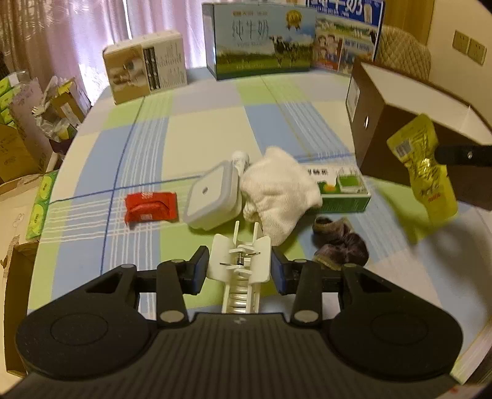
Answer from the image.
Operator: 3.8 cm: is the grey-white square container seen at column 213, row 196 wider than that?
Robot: yes
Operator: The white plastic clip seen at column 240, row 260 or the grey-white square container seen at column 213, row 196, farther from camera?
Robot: the grey-white square container
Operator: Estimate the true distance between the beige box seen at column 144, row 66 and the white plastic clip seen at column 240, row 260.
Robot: I get 48 cm.
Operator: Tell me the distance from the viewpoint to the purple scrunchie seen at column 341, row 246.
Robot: 20 cm, roughly.
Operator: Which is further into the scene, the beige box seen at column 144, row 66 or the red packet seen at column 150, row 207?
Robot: The beige box, it's more distant.
